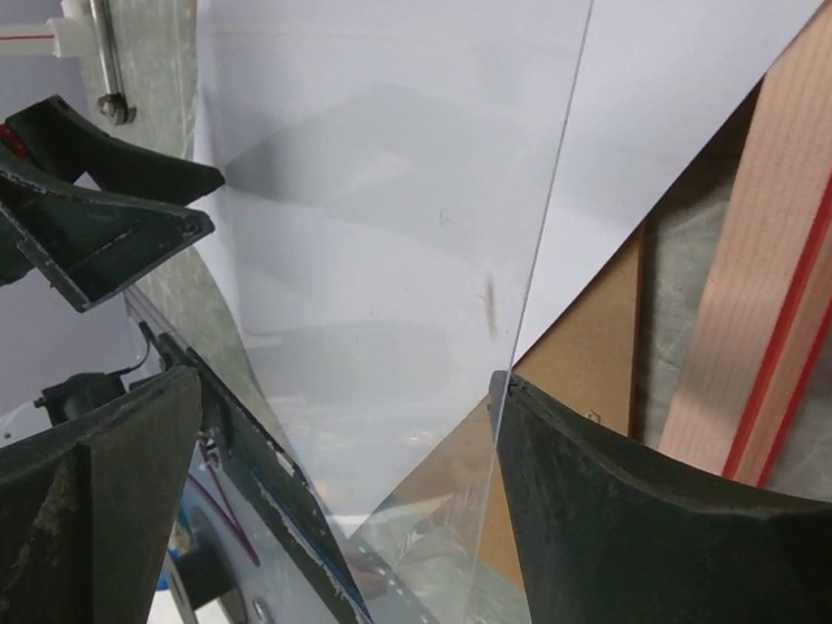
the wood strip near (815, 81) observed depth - 116 millimetres.
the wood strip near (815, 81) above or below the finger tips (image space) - Above.
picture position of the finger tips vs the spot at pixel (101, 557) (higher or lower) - Higher.
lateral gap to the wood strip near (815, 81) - Right by 100 millimetres.
